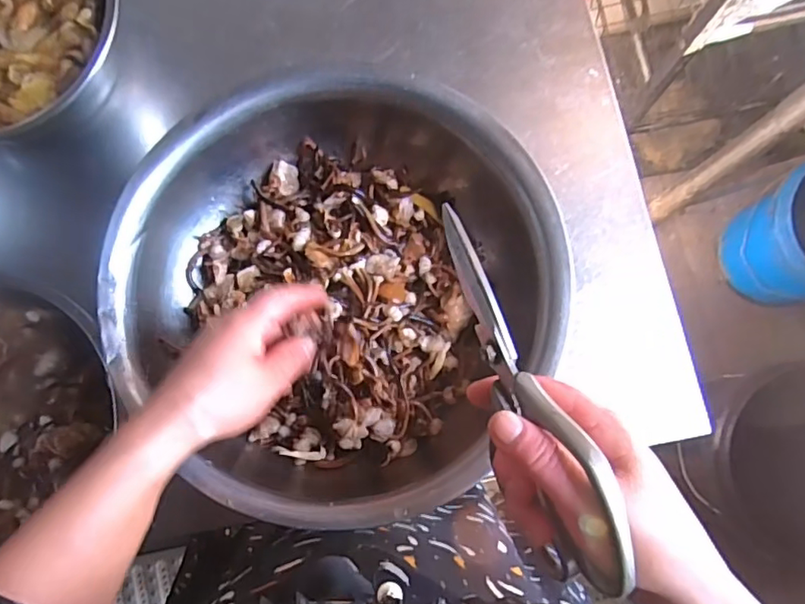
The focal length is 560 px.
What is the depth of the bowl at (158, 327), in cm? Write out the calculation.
Opposite edges: (97, 300), (572, 300)
Real span ≈ 39.6 cm
Apparent span = 572 - 97 = 475 px
Depth = focal length · real span / apparent span = 560 · 39.6 / 475 = 46.7 cm
